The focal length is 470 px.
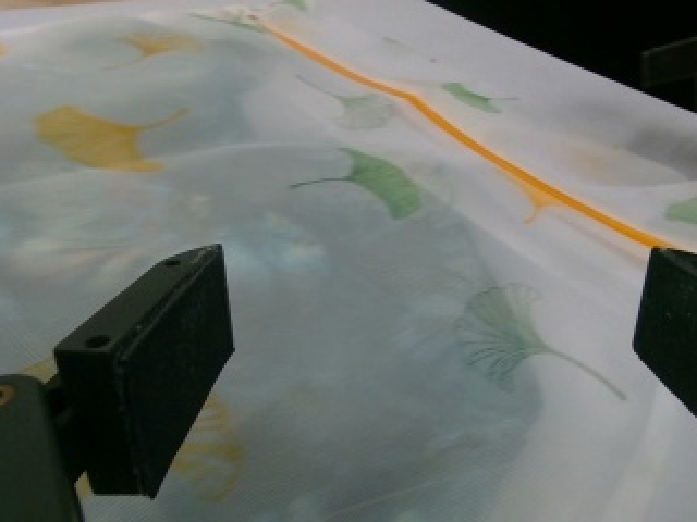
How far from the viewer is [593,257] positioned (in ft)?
0.734

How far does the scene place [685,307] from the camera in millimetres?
81

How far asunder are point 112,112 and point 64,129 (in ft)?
0.074

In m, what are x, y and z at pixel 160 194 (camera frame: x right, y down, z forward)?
(-0.068, -0.024, 0.179)

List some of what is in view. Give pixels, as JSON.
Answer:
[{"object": "mesh", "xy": [360, 327]}]

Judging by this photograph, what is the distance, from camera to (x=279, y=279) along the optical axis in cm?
16.3

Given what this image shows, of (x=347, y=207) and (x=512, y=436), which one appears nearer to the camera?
(x=512, y=436)

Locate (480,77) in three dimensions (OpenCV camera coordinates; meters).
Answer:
(0.104, -0.145, 0.363)

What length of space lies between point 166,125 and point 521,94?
0.861 feet

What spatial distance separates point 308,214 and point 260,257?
0.115 feet

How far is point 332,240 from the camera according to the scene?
187 millimetres

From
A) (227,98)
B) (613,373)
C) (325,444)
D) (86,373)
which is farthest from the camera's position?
(227,98)

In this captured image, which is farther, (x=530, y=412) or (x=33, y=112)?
(x=33, y=112)

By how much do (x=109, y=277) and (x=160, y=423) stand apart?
8.5 centimetres

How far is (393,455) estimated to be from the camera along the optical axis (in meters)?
0.125

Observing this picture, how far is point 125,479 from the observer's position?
69 millimetres

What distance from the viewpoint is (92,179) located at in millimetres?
174

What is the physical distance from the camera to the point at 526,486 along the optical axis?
0.129 metres
